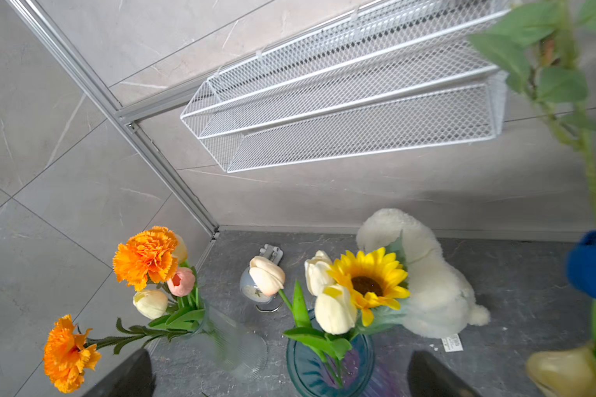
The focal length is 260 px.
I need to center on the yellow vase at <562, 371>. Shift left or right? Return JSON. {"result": "right"}
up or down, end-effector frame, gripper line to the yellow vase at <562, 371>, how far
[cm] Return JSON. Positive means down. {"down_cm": 11.3}
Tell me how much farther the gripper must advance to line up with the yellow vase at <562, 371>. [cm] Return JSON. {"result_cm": 7.4}
